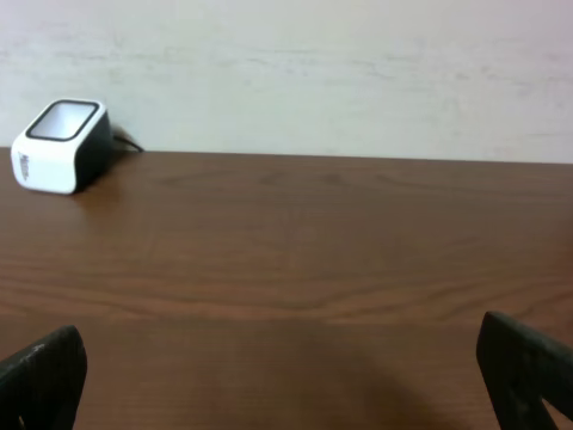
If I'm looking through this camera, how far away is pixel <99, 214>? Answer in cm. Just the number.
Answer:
44.5
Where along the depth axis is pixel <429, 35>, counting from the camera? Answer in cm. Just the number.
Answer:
53.9
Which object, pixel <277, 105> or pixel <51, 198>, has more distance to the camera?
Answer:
pixel <277, 105>
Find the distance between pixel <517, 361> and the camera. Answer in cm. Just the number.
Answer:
8.2
